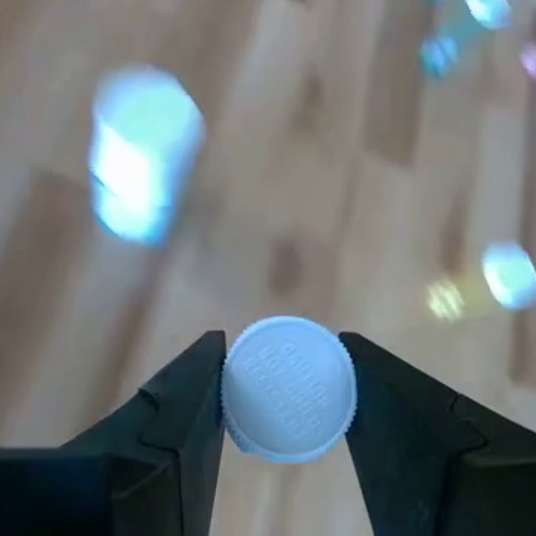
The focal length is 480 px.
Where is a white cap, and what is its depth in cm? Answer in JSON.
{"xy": [285, 390], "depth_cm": 8.6}
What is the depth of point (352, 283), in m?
0.295
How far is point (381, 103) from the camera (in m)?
0.342
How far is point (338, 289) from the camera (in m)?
0.291
